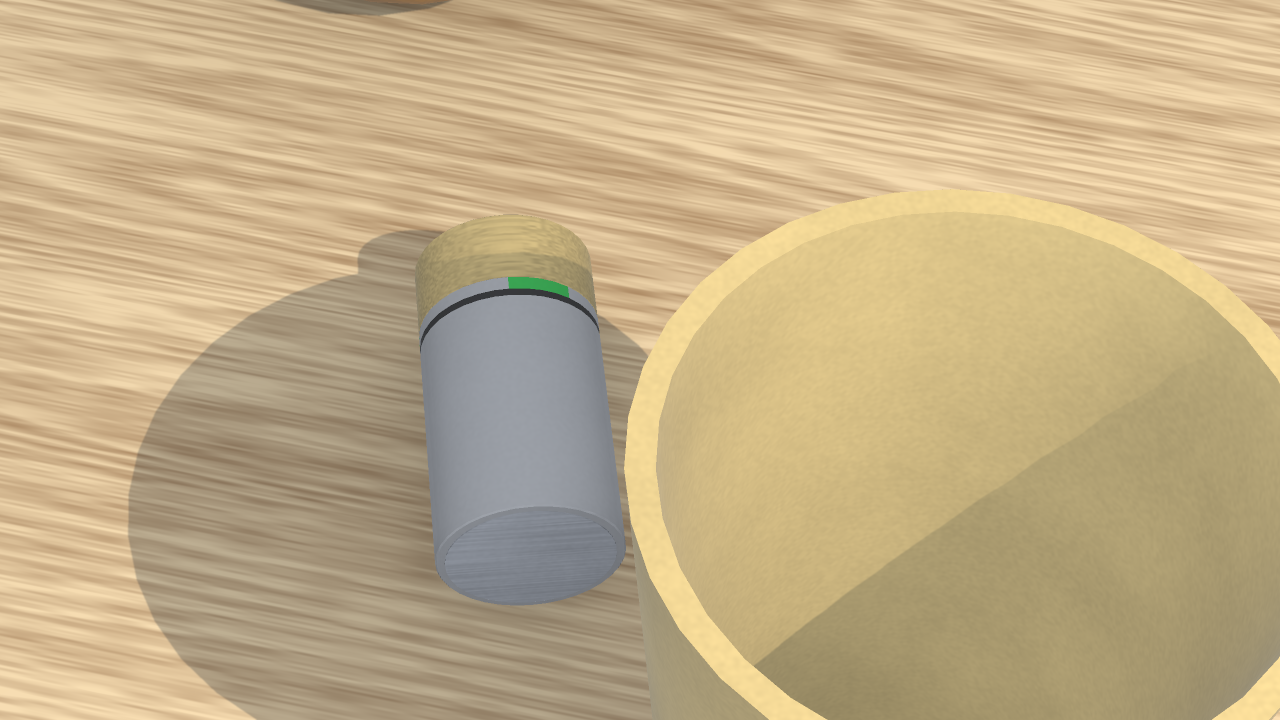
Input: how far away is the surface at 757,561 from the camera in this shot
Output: about 0.284 metres
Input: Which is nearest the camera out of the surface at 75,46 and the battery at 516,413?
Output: the battery at 516,413
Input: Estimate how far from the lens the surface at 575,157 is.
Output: about 0.389 metres
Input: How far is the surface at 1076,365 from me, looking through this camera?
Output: about 0.263 metres
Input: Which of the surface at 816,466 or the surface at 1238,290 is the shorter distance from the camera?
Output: the surface at 816,466
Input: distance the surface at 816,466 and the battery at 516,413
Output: about 0.063 metres
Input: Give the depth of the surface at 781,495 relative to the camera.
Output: about 0.278 metres
